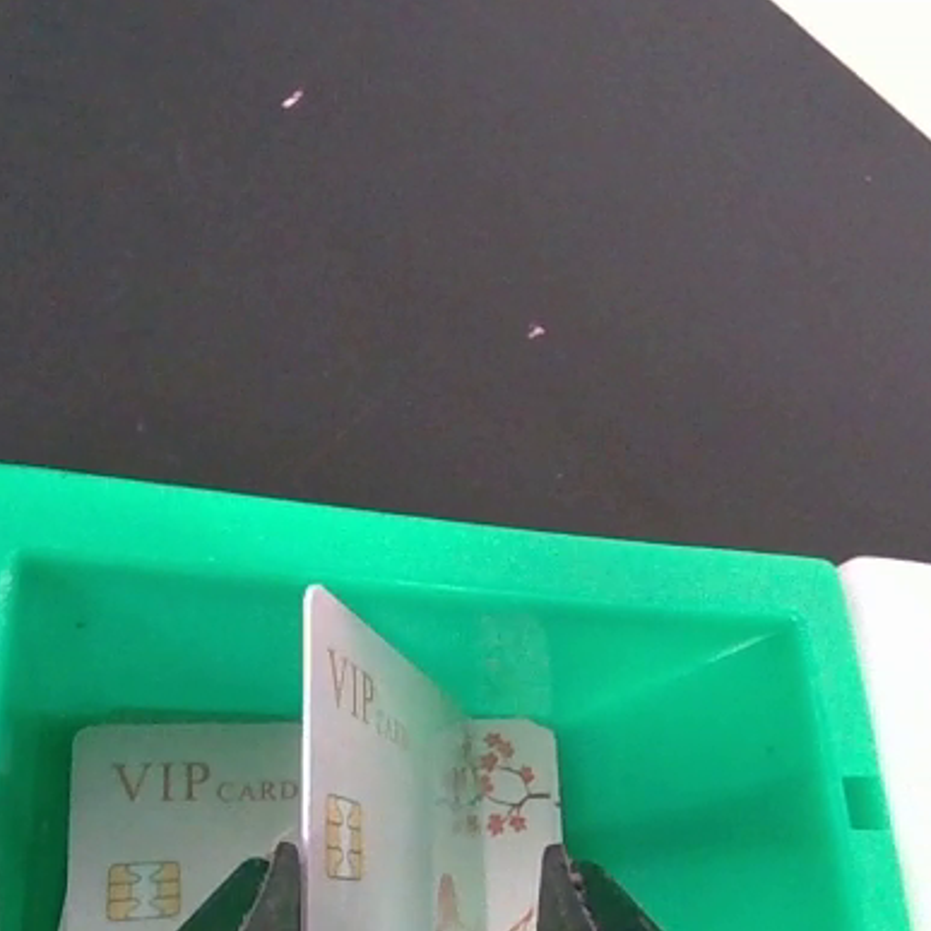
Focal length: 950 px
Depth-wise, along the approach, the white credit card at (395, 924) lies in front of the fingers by 0.7 inches.
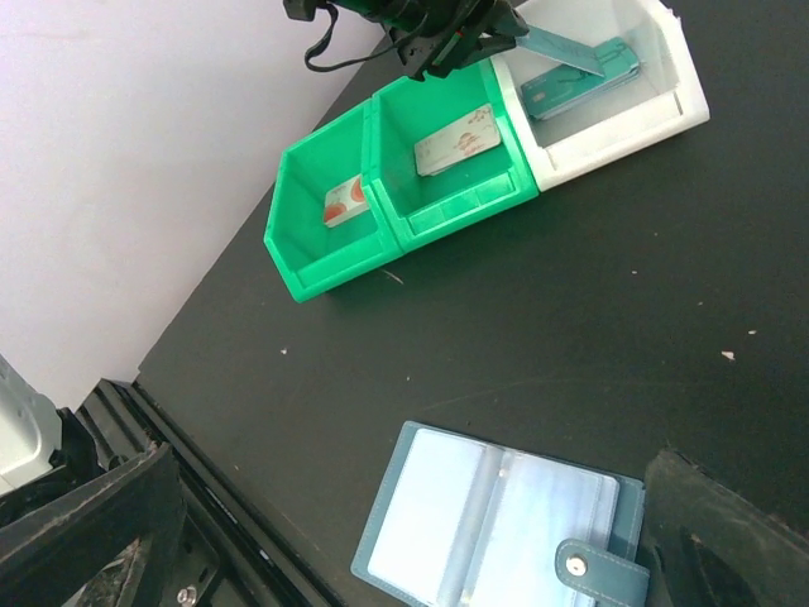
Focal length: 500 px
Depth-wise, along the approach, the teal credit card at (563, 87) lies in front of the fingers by 16.5 inches.
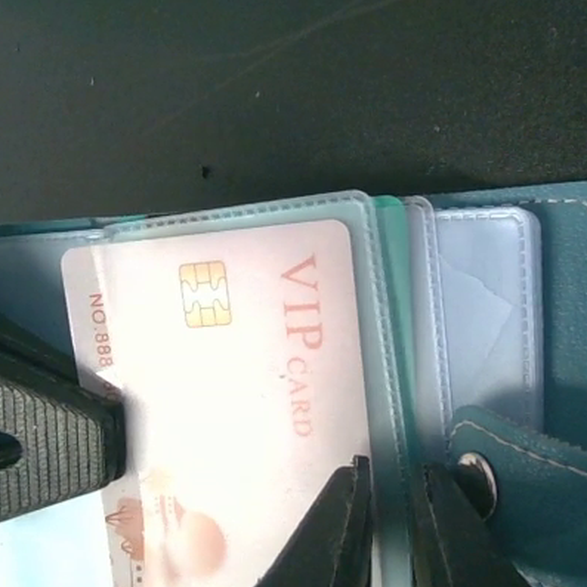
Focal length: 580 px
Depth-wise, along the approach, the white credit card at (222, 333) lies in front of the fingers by 0.5 inches.
